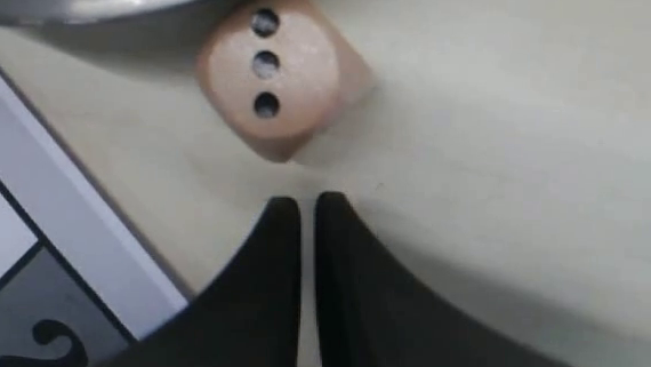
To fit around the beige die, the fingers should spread three centimetres.
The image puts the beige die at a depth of eleven centimetres.
